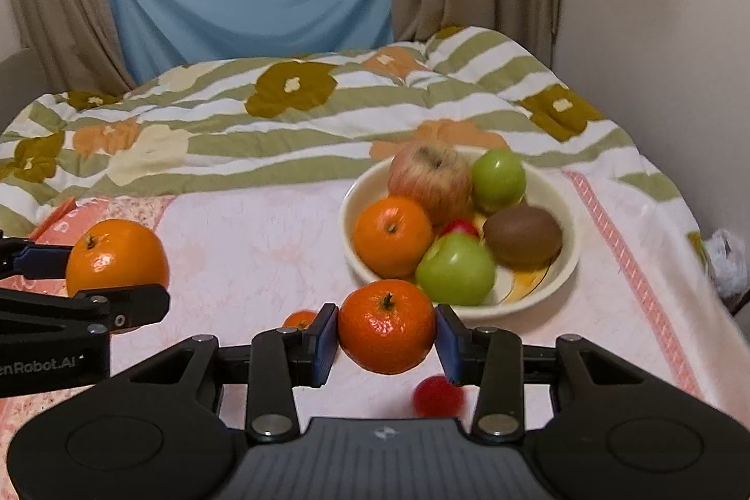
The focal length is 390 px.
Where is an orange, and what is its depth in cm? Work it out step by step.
Position in the image: (387, 319)
Opposite edges: (338, 327), (434, 327)
Apparent size = 434 - 338 = 96 px
Real size: about 3.2 cm
Distance = focal length * real size / apparent size = 390 * 3.2 / 96 = 13.0 cm
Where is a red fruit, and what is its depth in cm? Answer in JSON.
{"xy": [436, 399], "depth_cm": 20.3}
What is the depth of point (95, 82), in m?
1.20
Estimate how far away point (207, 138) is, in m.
0.82
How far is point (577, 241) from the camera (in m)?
0.27
